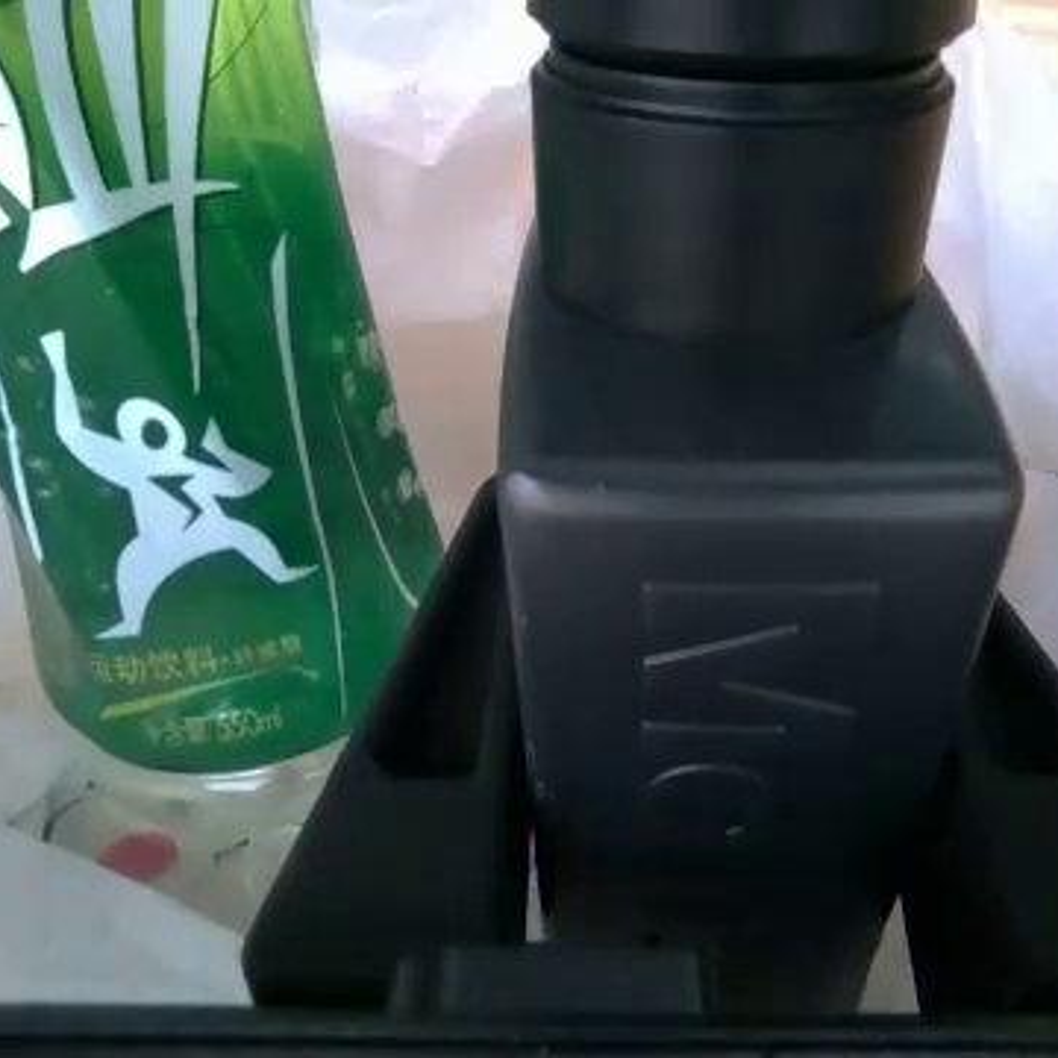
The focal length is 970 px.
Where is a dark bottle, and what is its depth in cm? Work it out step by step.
Pixel: (765, 483)
Edge pixels: (504, 506), (1018, 506)
Size in pixels = 1018 - 504 = 514 px
Real size ≈ 3.4 cm
Depth = focal length * real size / size in pixels = 970 * 3.4 / 514 = 6.4 cm
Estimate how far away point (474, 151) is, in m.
0.211
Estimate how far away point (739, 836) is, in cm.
8.3
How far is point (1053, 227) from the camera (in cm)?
19.3
